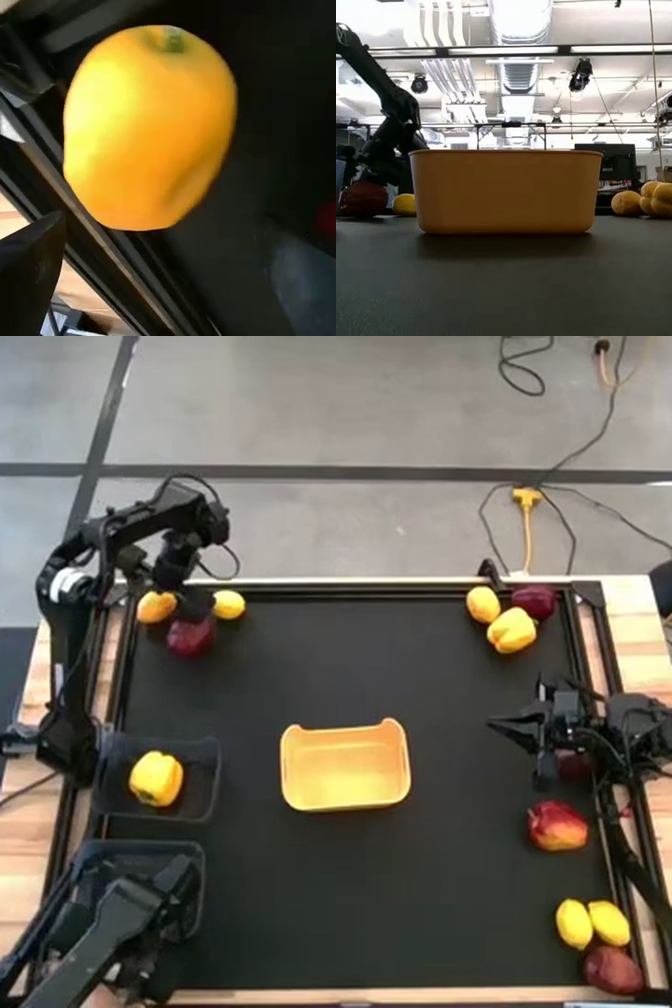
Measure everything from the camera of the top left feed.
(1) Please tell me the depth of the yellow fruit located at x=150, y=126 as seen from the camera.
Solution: 2.9 in or so.
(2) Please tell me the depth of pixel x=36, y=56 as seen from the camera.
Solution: 3.9 in or so.
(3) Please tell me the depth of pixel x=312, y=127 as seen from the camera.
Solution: 4.5 in or so.
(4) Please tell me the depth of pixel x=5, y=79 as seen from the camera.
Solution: 3.9 in or so.
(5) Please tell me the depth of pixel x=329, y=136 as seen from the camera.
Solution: 4.5 in or so.
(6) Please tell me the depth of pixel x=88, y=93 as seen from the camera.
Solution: 3.0 in or so.
